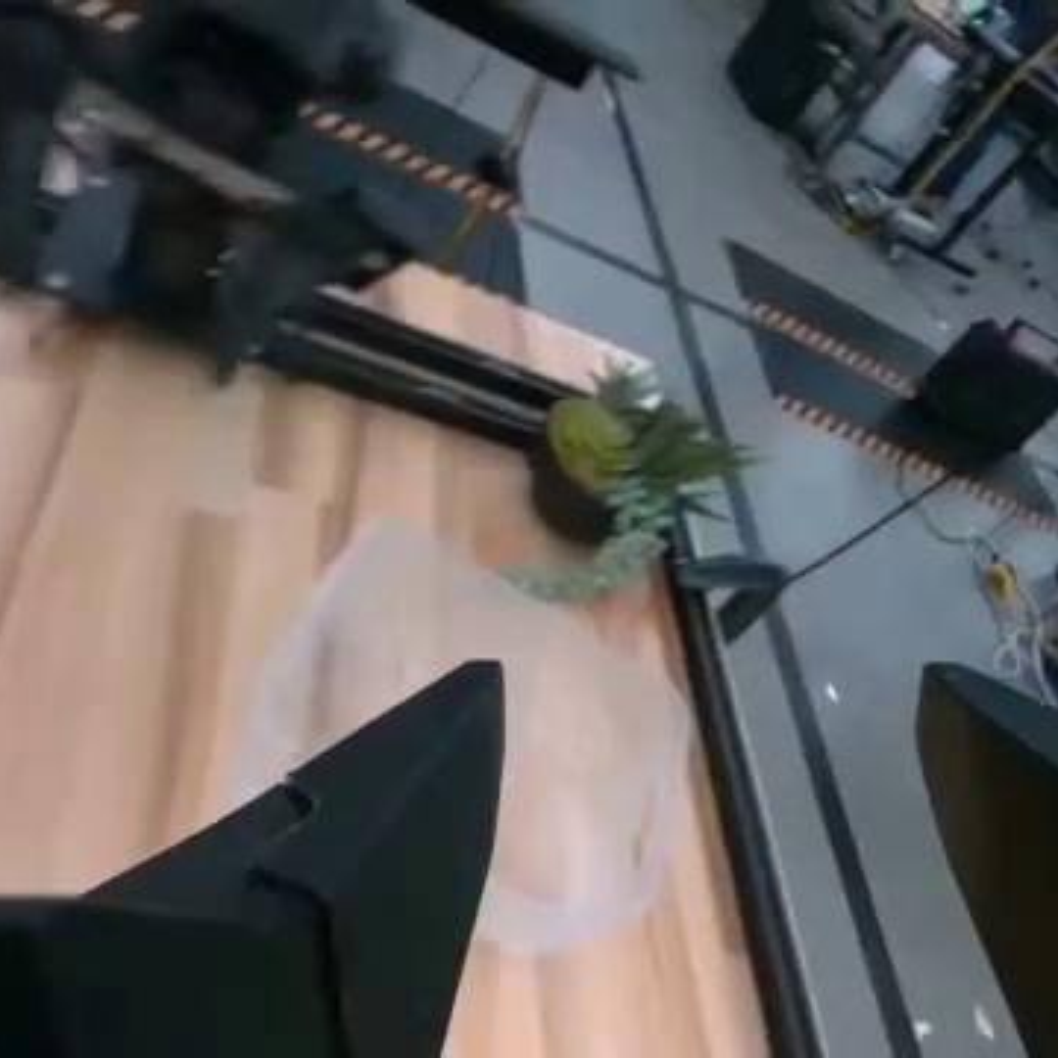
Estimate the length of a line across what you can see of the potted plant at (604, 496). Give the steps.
Physical size ≈ 10.5 cm
Edge pixels: (538, 445), (663, 542)
Size in pixels = √((663 - 538)² + (542 - 445)²) = 158 px
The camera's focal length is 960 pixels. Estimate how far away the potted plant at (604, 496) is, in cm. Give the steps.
Distance from the camera = focal length × physical size / size in pixels = 960 × 10.5 / 158 = 63.8 cm
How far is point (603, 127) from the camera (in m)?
3.682
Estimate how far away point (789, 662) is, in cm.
219.5
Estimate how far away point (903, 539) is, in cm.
286.9
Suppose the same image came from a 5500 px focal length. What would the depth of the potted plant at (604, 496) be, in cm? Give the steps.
Distance from the camera = focal length × physical size / size in pixels = 5500 × 10.5 / 158 = 365.5 cm
